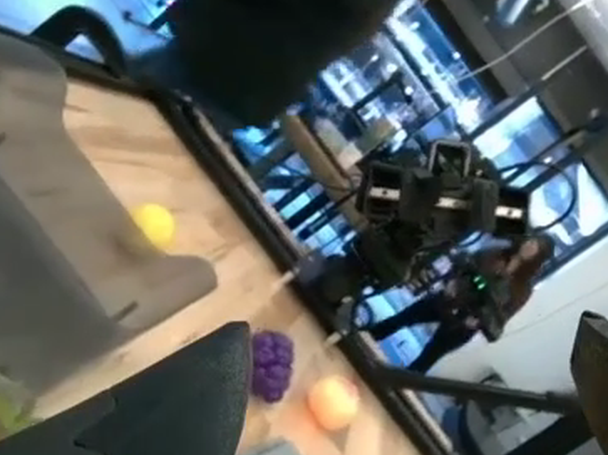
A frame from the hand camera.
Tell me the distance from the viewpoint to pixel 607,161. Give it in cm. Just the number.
418.2
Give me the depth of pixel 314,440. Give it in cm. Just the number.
51.7
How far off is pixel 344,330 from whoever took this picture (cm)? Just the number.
75.6
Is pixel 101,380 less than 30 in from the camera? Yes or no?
Yes.
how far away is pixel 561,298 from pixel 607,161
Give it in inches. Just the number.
46.3
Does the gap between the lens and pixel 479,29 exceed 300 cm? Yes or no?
Yes.
